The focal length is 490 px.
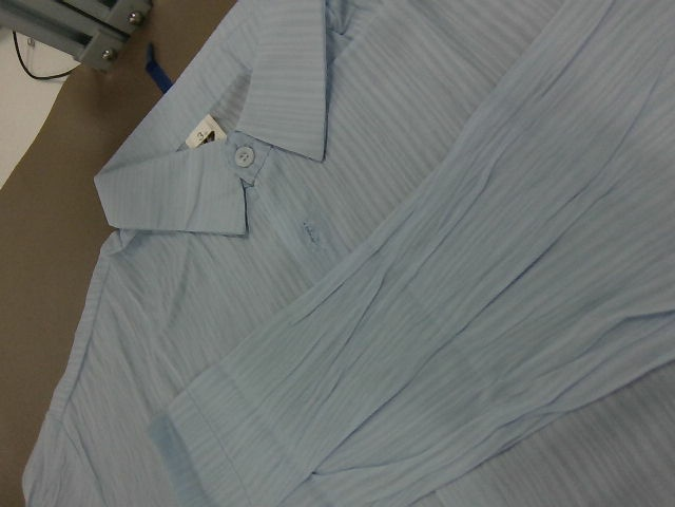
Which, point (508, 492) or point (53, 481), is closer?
point (508, 492)

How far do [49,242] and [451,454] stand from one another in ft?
1.12

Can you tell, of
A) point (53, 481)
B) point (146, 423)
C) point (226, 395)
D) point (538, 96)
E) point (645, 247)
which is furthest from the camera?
point (53, 481)

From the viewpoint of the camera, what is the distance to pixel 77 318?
14.49 inches

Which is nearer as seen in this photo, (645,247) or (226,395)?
(645,247)

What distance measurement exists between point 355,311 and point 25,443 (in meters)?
0.32

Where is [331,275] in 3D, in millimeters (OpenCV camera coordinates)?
(-4, 13, 267)

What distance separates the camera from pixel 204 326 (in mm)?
310

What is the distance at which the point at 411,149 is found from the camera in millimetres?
249

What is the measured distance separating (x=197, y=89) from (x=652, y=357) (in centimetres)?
29.0

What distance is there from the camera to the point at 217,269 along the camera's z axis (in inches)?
12.06

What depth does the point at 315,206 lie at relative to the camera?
0.27 metres

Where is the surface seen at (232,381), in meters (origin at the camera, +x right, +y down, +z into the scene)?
(-0.064, 0.079, 0.296)

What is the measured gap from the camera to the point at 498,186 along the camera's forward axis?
0.23 m

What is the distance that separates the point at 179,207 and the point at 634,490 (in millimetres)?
283

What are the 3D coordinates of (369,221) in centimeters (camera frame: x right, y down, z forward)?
(1.6, -1.6, 25.8)

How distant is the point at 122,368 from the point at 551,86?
0.32 metres

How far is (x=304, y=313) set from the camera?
27.4 centimetres

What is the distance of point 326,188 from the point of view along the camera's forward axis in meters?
0.27

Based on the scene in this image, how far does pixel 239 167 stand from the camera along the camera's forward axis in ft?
0.98

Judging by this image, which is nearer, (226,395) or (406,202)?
(406,202)

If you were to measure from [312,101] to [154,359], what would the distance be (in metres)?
0.20

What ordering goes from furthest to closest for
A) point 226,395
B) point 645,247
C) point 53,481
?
point 53,481
point 226,395
point 645,247
